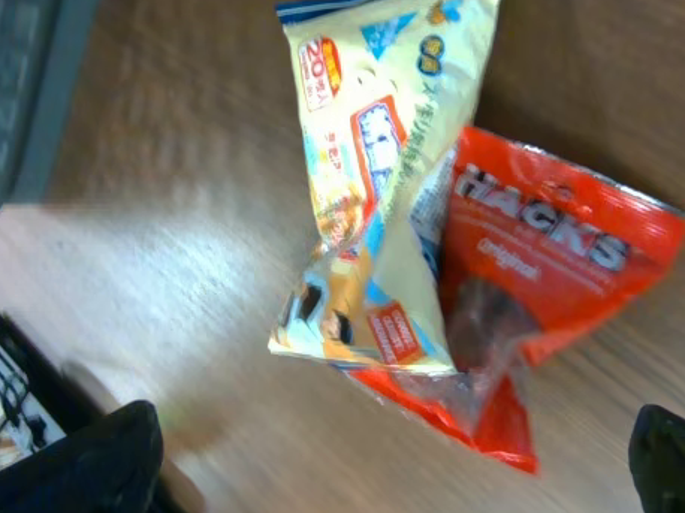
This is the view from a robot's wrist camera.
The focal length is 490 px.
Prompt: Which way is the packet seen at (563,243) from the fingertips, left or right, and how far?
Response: Best guess: 7.8 centimetres right.

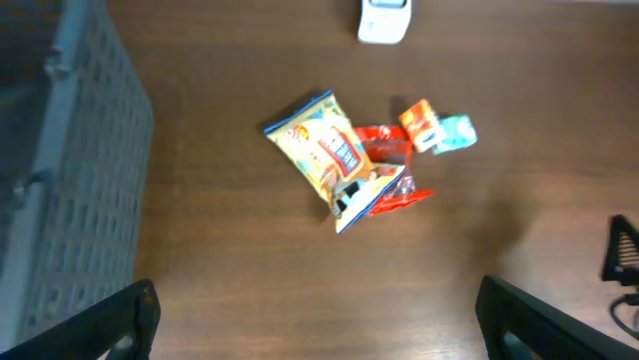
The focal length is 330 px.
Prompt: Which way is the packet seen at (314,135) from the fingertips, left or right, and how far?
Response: Best guess: 1.1 centimetres left.

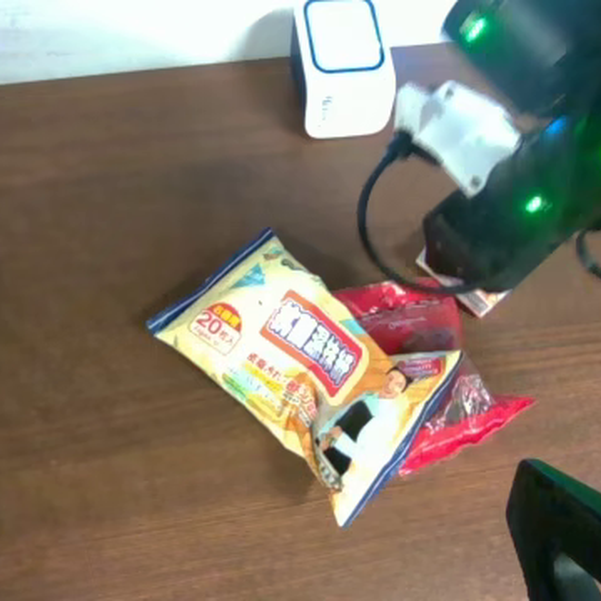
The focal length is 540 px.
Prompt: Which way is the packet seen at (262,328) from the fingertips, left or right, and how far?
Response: Best guess: 1.2 centimetres right.

